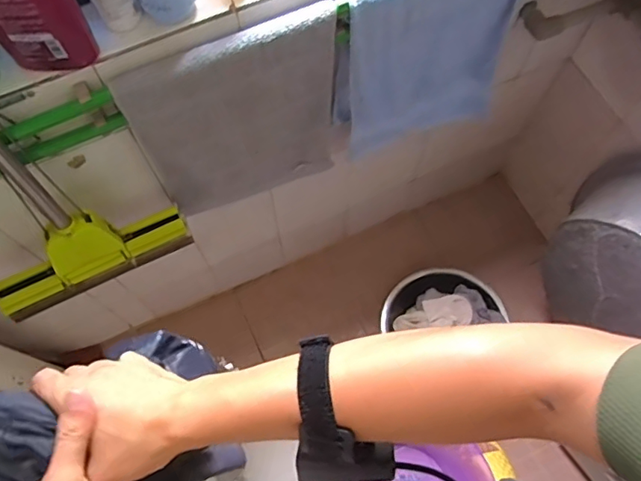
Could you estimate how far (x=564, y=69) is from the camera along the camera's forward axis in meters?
1.277

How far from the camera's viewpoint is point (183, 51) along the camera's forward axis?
2.312 ft

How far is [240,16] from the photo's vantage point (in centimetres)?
71.8

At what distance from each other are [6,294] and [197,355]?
0.550m

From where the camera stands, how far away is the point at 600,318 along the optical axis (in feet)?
3.882

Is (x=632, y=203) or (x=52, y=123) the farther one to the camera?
(x=632, y=203)

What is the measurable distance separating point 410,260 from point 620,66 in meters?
0.708

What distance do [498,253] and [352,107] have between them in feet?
3.391

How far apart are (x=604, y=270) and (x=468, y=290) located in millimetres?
388

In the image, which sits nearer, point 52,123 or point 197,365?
point 197,365

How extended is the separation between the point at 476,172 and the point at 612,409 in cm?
155.3

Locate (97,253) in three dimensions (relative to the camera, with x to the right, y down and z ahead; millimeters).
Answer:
(-366, 23, 840)

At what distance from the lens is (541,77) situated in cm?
135.3

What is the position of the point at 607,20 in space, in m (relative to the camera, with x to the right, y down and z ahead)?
(0.561, -0.429, 1.088)

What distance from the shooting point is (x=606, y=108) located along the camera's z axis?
1.217 m

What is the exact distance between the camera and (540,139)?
1485mm

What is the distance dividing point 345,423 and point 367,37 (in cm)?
64.5

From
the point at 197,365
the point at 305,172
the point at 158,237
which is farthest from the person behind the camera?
the point at 305,172

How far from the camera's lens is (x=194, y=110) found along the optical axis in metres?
0.748

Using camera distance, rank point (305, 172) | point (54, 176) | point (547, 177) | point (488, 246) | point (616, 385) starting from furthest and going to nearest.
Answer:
point (488, 246) → point (547, 177) → point (305, 172) → point (54, 176) → point (616, 385)

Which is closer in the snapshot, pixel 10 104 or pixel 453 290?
pixel 10 104

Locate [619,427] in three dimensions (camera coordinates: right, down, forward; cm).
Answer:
(14.3, 9.0, 25.1)

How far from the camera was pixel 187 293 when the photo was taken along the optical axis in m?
1.497
